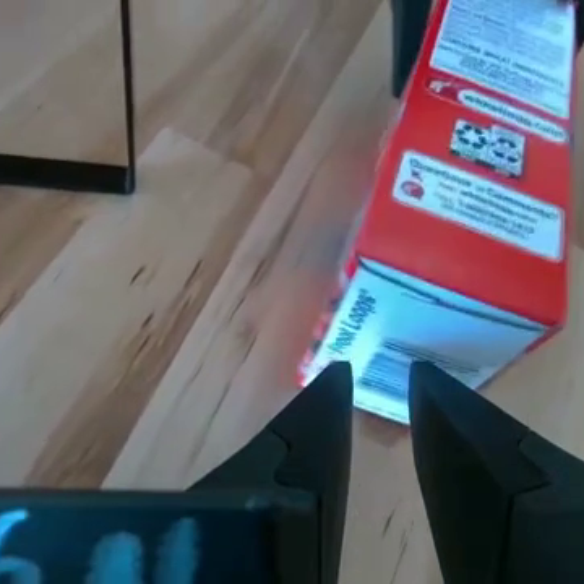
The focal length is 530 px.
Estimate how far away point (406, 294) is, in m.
0.100
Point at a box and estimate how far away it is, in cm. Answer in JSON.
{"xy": [450, 299], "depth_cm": 9.8}
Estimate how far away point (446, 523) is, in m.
0.081
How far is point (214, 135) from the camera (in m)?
0.187
